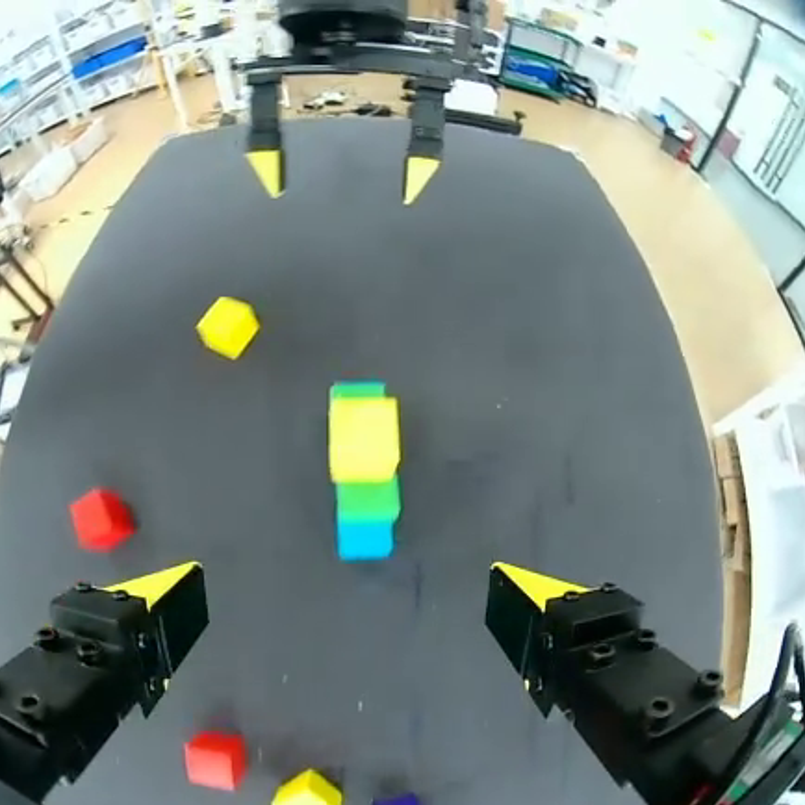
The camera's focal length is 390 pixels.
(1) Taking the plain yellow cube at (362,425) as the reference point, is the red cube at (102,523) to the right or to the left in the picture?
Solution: Left
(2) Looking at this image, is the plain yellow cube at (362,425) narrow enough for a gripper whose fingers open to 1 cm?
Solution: No
